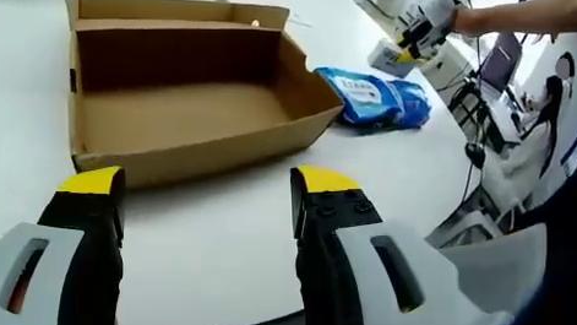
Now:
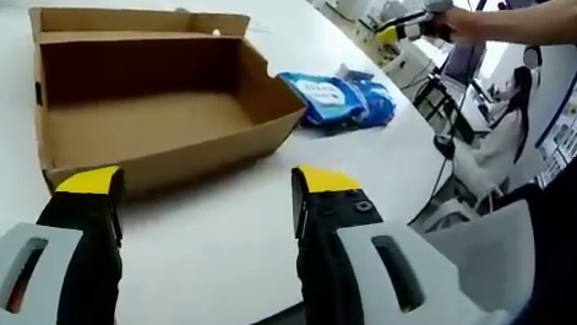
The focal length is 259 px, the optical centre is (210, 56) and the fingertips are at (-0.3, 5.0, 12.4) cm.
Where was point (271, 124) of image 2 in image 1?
[306, 120]
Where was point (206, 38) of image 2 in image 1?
[245, 29]
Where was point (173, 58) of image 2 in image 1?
[211, 48]
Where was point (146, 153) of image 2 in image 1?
[180, 144]
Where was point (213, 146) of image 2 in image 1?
[248, 140]
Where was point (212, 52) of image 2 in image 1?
[251, 43]
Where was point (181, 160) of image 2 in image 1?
[214, 152]
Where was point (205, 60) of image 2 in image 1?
[243, 52]
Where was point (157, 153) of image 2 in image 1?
[191, 144]
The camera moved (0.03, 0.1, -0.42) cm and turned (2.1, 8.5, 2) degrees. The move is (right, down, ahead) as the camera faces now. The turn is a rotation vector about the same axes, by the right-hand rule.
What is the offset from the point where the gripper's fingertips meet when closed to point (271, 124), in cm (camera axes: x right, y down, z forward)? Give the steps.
Match in image 1: (306, 120)
Lens distortion: small
Corrected for the turn = (306, 120) rotated by (-2.1, -8.5, -2) degrees = (267, 125)
Shift in x = 267 - 271 = -4 px, too small to triangulate
Estimated depth ≈ 26.6 cm
Right of the camera ≈ 6.5 cm
Down from the camera ≈ 7.3 cm
Offset = (right, down, depth) - fingertips = (6.5, 7.3, 26.6) - (-0.3, 5.0, 12.4) = (6.8, 2.3, 14.2) cm
Is that point where the fingertips would close? no
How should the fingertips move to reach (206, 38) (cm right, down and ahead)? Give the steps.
Match in image 1: (245, 29)
Lens distortion: small
Corrected for the turn = (245, 29) rotated by (-2.1, -8.5, -2) degrees = (206, 38)
Shift in x = 206 - 206 = 0 px, too small to triangulate
Estimated depth ≈ 35.8 cm
Right of the camera = (x - centre x) * depth / focal length = (206 - 210) * 35.8 / 259 = -0.6 cm
Down from the camera = (y - centre y) * depth / focal length = (38 - 56) * 35.8 / 259 = -2.5 cm
Offset = (right, down, depth) - fingertips = (-0.6, -2.5, 35.8) - (-0.3, 5.0, 12.4) = (-0.3, -7.5, 23.4) cm
Is that point where the fingertips would close? no
